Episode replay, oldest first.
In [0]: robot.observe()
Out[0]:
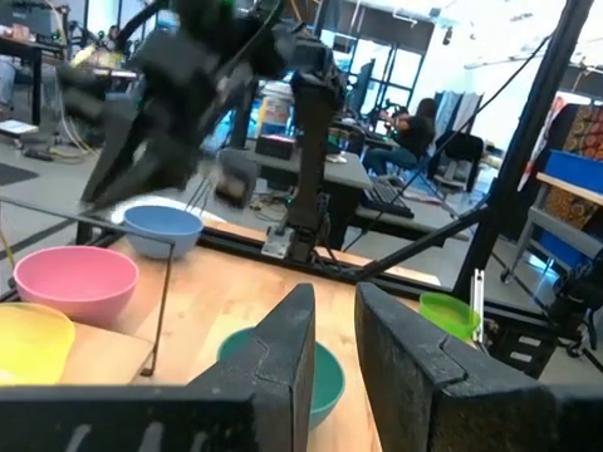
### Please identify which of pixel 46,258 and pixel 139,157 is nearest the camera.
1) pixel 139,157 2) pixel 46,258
1)

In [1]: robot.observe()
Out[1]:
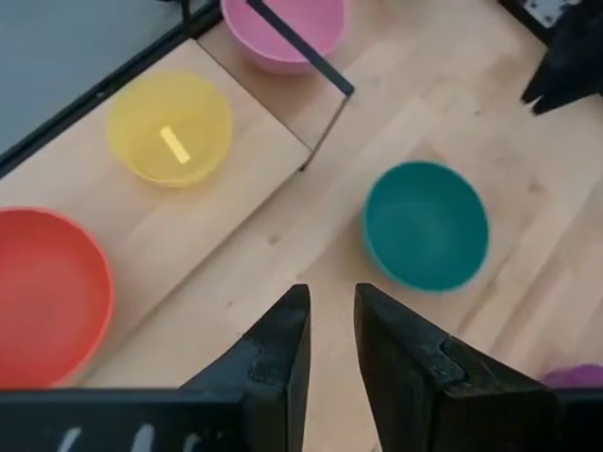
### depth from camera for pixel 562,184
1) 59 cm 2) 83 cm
1)

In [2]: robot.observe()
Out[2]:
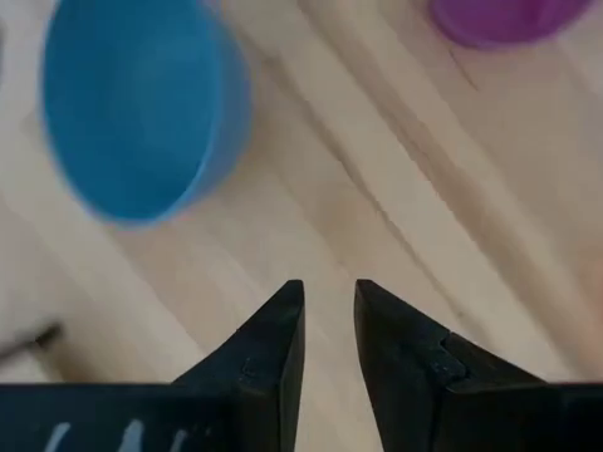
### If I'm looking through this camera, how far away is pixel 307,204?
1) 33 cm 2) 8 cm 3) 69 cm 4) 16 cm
1)

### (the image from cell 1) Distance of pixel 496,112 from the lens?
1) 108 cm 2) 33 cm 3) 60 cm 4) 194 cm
3)

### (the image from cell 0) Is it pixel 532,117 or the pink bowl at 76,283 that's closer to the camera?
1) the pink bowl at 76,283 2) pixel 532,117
1)

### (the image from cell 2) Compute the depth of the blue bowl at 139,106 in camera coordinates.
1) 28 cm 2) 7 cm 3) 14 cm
1)

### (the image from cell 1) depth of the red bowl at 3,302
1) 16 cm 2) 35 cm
2)

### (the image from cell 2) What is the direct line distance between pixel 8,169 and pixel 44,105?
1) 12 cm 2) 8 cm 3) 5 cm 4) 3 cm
1)

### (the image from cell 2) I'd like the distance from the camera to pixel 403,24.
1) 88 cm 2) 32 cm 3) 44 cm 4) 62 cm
2)

